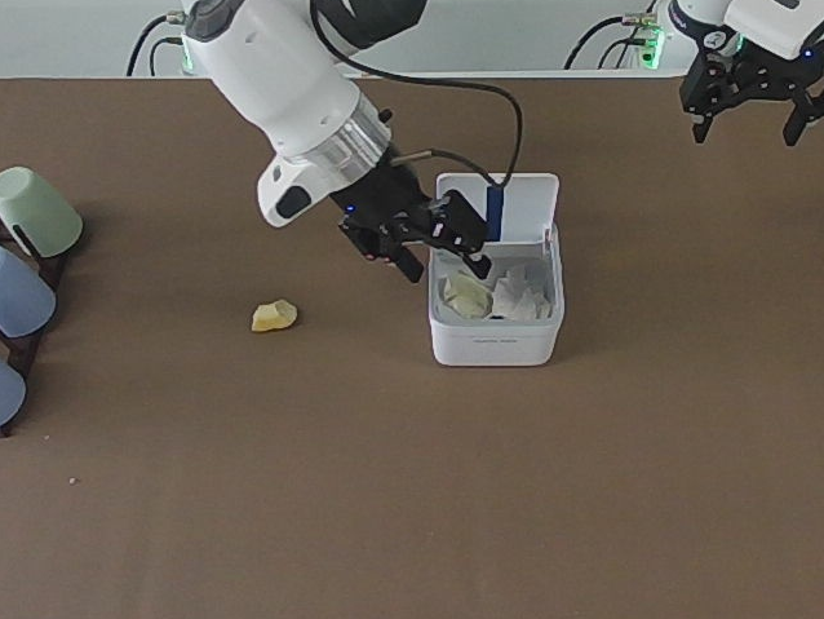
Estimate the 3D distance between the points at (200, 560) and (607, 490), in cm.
43.7
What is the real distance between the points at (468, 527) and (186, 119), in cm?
72.2
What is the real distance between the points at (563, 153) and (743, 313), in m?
0.340
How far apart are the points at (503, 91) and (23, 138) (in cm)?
70.9
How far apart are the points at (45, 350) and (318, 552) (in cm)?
42.0
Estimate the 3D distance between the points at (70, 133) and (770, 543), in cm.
107.0
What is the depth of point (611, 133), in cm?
118.1
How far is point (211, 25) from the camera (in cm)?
60.3
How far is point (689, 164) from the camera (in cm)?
114.8
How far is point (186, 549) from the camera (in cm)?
82.6
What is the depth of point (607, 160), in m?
1.151
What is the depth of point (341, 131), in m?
0.646
